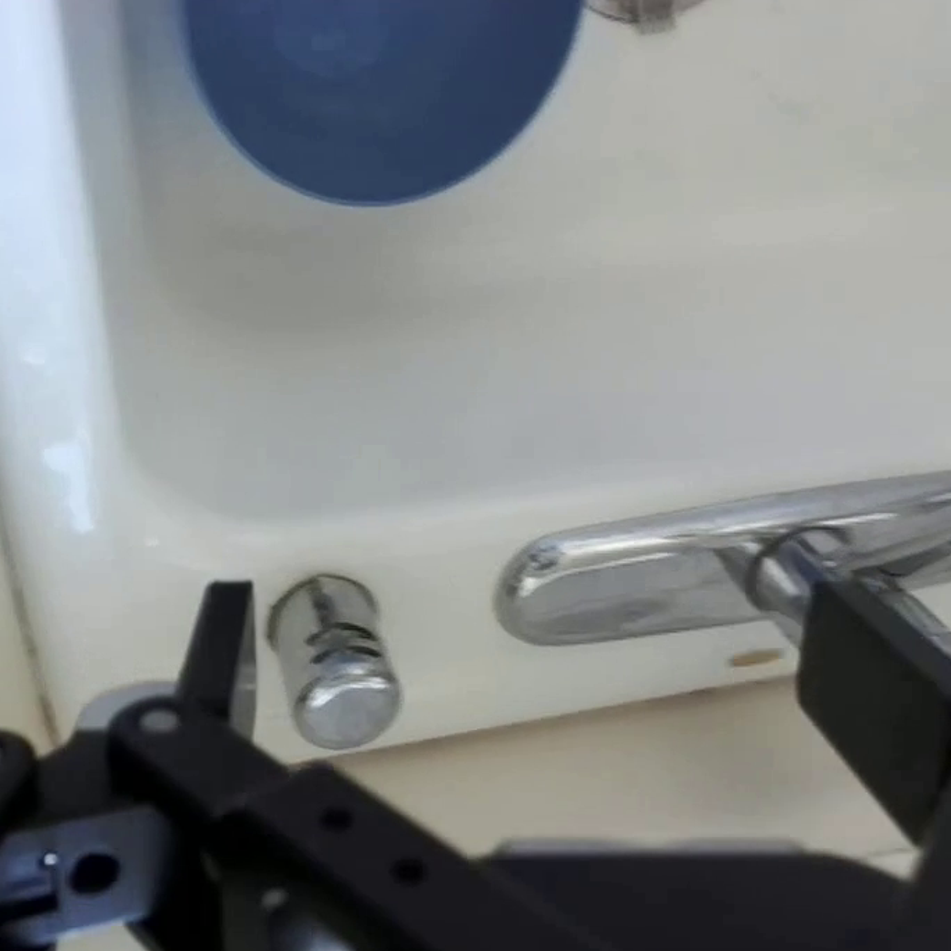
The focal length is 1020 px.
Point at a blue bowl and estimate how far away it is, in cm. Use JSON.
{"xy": [373, 91], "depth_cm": 48.2}
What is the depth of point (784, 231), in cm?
56.7
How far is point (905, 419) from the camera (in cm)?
44.3
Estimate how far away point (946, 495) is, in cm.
44.8
